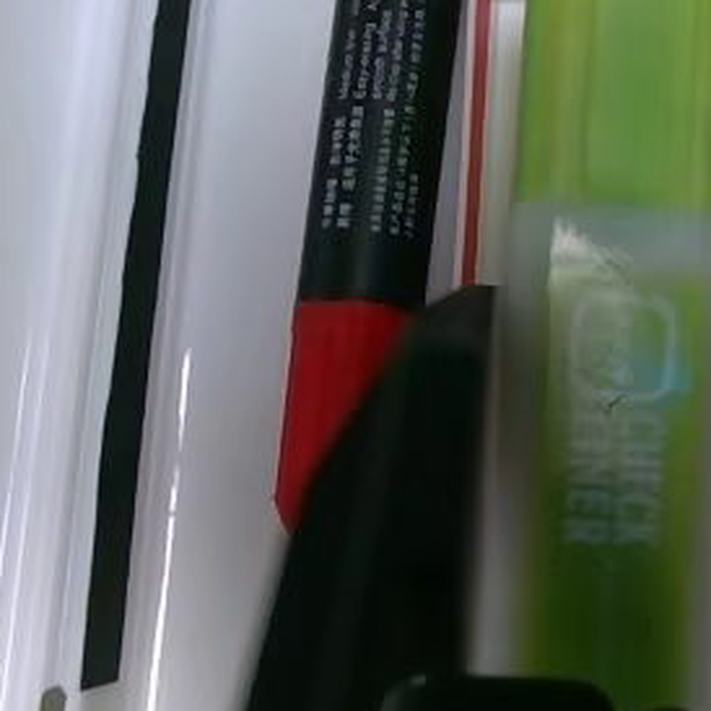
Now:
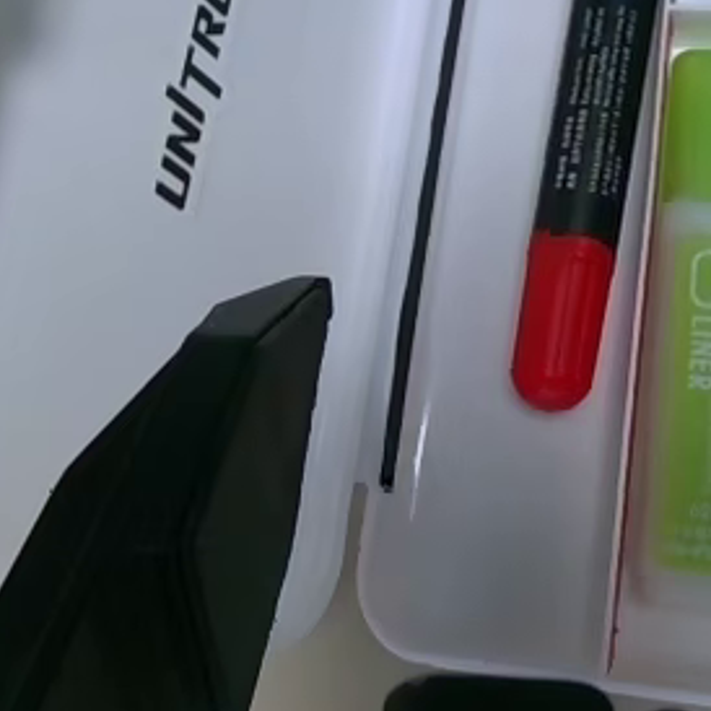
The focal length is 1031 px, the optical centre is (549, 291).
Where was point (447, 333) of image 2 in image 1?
[185, 448]
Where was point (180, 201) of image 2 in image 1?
out of view
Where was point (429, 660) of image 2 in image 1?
out of view
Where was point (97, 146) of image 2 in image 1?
out of view
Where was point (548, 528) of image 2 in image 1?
out of view
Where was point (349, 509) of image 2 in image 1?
out of view
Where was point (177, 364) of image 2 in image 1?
on the gripper
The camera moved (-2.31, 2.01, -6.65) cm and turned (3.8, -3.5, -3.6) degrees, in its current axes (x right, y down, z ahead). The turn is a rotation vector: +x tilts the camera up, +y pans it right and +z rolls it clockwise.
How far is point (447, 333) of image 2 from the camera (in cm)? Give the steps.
Match in image 1: (185, 448)
Lens distortion: small
Without the rotation = (185, 448) rotated by (-3.8, 3.5, 3.6) degrees = (240, 494)
Parallax in x = 240 - 447 = -207 px
Pixels from centre = 240 - 549 = -309 px
Depth = (focal length * move right - pixels from centre * move ahead) / parallax = (1031 * (-2.31) - (-309) * (-6.65)) / (-207) = (-2381.61 - 2054.85) / (-207) = -4436.46 / (-207) = 21.4 cm
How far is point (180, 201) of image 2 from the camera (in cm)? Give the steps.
Match in image 1: out of view, so can't triangulate
Depth by eye ≈ 17.8 cm
